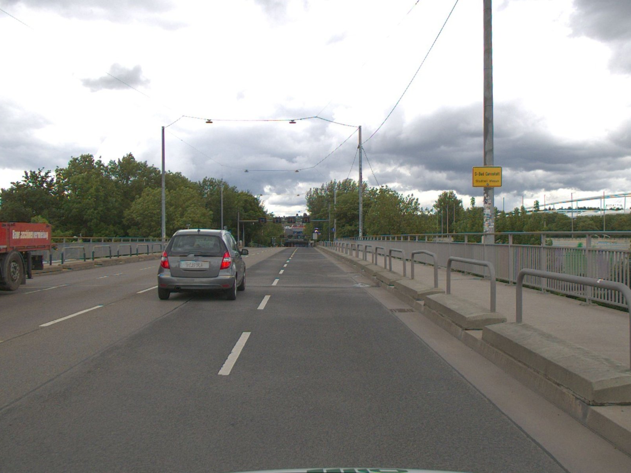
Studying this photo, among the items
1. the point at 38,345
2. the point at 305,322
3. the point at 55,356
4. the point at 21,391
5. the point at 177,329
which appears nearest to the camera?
the point at 21,391

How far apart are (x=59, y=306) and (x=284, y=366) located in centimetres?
755

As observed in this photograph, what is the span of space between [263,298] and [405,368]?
306 inches

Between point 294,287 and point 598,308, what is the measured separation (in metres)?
8.97

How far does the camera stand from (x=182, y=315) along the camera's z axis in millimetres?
11591

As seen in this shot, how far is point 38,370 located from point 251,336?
3238mm

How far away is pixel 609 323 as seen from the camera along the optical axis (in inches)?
363

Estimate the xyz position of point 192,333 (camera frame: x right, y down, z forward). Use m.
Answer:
(-1.84, 1.37, 9.53)

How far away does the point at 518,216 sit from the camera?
62.8m

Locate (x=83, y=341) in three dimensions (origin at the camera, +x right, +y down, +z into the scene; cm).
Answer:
(-314, 135, 864)

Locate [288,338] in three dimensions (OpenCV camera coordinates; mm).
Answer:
(-389, 1400, 9202)

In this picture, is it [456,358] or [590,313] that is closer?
[456,358]

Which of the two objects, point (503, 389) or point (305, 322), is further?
point (305, 322)

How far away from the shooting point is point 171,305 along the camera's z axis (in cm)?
1295

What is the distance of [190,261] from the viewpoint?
13.5 meters

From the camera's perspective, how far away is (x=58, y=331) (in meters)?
9.46

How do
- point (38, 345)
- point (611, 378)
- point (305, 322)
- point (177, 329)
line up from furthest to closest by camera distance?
point (305, 322) → point (177, 329) → point (38, 345) → point (611, 378)

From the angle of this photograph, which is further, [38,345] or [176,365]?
[38,345]

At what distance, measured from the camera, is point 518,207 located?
63354 millimetres

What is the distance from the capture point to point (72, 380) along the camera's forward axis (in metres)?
6.52

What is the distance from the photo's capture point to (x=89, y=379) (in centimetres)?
661

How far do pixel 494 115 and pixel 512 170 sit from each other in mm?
1719

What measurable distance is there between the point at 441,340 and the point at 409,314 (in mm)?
2945
